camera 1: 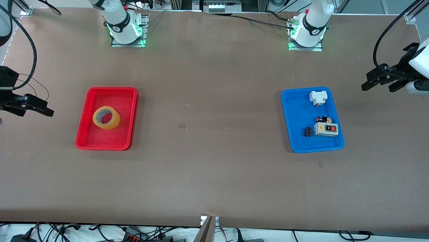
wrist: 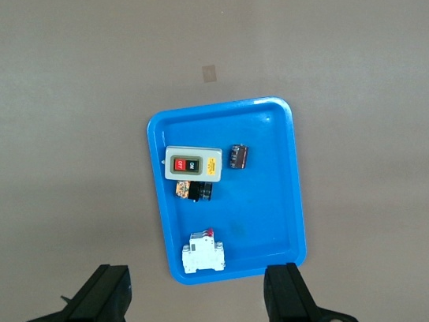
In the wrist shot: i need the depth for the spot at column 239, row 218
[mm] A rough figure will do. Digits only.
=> 595
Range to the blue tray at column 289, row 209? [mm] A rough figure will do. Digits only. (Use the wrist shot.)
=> 582
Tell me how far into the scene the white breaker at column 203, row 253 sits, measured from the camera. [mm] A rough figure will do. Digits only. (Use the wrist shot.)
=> 563
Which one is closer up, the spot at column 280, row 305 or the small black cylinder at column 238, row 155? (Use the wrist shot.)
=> spot at column 280, row 305
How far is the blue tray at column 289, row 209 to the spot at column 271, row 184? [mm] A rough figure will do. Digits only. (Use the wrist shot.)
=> 58
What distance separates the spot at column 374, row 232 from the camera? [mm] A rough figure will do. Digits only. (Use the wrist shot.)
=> 605
